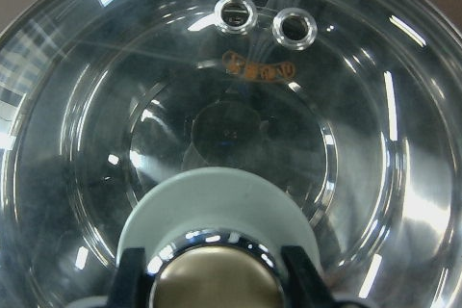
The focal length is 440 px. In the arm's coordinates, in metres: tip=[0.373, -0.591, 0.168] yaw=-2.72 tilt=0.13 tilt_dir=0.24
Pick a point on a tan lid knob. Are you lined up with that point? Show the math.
Tan lid knob: at (219, 300)
Spot straight below the gripper: (212, 272)
Gap right in the image ≈ 0.004 m
Gap up in the image ≈ 0.005 m, after correcting for the viewing angle (in raw pixels, the point is below the landing spot)
Image right, in the arm's axes = (cos(yaw), sin(yaw)) = (cos(-2.72), sin(-2.72)) = (-0.912, -0.409)
Image up, in the arm's axes = (-sin(yaw), cos(yaw)) = (0.409, -0.912)
Move = gap right * image right + gap up * image up = 0.004 * (-0.912, -0.409) + 0.005 * (0.409, -0.912) = (-0.002, -0.006) m
Goal = tip + move = (0.373, -0.591) + (-0.002, -0.006) = (0.371, -0.597) m
Length of the move = sqrt((-0.002)^2 + (-0.006)^2) = 0.006 m
Lined up (within 0.02 m)? 0.006 < 0.02, so yes
